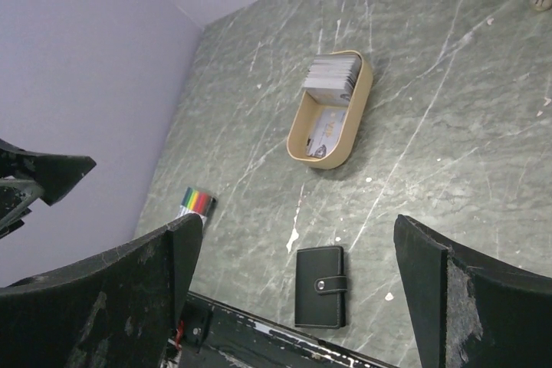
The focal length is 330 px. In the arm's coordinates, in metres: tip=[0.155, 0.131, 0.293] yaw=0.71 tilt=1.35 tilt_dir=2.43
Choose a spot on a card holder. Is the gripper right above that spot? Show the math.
Card holder: at (320, 279)
Going straight down, the gripper lands at: (456, 290)
Gap right in the image ≈ -0.162 m
Gap up in the image ≈ 0.023 m
Image right, in the arm's axes = (cos(yaw), sin(yaw)) = (cos(0.71), sin(0.71)) = (0.758, 0.652)
Image up, in the arm's axes = (-sin(yaw), cos(yaw)) = (-0.652, 0.758)
Move = gap right × image right + gap up × image up = -0.162 × (0.758, 0.652) + 0.023 × (-0.652, 0.758) = (-0.138, -0.088) m
New position = tip + move = (0.155, 0.131) + (-0.138, -0.088) = (0.017, 0.043) m
Length of the move = √((-0.138)² + (-0.088)²) = 0.164 m
Lined up (within 0.02 m)? 0.164 ≥ 0.02, so no
